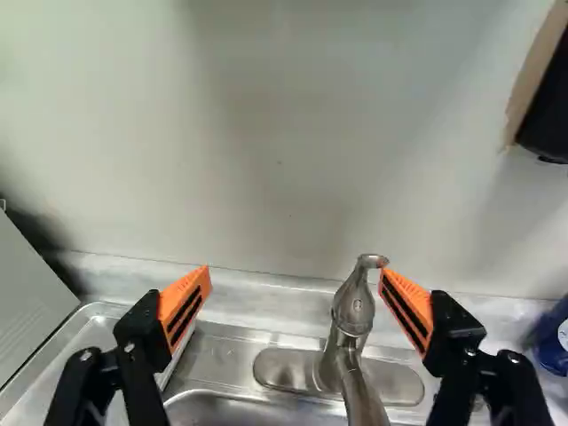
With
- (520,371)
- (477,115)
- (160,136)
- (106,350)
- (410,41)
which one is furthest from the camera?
(106,350)

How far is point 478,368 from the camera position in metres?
0.10

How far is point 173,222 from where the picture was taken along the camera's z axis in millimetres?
318

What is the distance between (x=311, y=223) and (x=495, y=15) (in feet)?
0.81

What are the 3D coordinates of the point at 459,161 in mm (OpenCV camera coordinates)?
(173, -64, 214)

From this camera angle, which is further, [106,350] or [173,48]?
[106,350]

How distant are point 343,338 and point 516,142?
25.8 cm

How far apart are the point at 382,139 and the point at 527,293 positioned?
0.32 meters

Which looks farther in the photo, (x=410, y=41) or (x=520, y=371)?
(x=410, y=41)

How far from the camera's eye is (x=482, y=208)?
23.8cm

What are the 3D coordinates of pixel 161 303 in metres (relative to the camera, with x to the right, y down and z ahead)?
(-0.080, 0.049, 0.128)

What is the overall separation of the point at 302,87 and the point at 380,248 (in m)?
0.22

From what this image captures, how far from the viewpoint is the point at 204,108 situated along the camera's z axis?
219 millimetres

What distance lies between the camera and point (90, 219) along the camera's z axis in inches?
13.27

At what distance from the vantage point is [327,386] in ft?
0.95

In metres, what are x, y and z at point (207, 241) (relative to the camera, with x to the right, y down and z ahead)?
(-0.134, 0.031, 0.333)

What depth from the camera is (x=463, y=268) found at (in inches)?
11.50

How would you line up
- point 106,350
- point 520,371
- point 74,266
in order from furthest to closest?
1. point 74,266
2. point 106,350
3. point 520,371

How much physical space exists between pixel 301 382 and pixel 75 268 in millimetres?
445

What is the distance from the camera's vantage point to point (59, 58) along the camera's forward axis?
20.4cm

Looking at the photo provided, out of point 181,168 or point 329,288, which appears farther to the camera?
point 329,288

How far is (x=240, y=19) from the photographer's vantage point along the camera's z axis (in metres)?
0.17

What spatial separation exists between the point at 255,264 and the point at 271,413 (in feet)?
0.68
